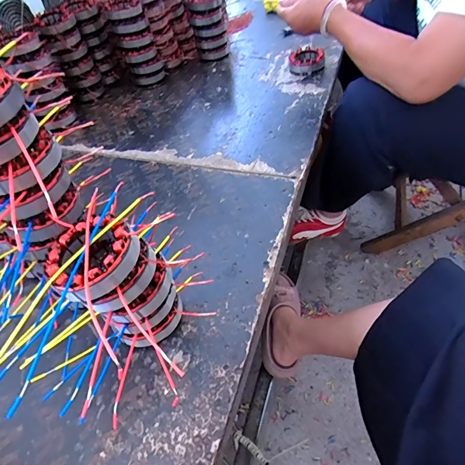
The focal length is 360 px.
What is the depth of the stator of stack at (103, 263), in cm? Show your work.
Opposite edges: (45, 260), (137, 260)
Real size ≈ 8.8 cm
Size in pixels = 137 − 45 = 92 px
Distance = focal length × real size ÷ size in pixels = 360 × 8.8 ÷ 92 = 34.4 cm
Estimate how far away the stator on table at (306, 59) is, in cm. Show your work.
Opposite edges: (288, 61), (324, 61)
Real size ≈ 8.7 cm
Size in pixels = 324 − 288 = 36 px
Distance = focal length × real size ÷ size in pixels = 360 × 8.7 ÷ 36 = 87.0 cm
